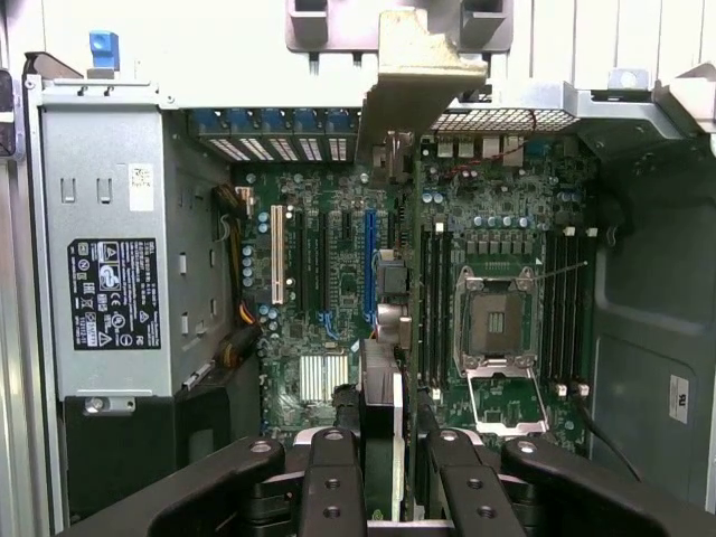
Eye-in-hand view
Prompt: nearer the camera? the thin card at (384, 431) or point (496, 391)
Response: The thin card at (384, 431).

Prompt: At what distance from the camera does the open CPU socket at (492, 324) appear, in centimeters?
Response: 40.2 cm.

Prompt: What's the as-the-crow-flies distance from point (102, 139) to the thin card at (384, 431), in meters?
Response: 0.225 m.

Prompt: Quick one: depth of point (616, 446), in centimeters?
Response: 36.7 cm.

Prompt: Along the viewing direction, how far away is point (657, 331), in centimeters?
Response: 32.3 cm.

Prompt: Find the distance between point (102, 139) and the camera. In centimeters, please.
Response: 24.2 cm.

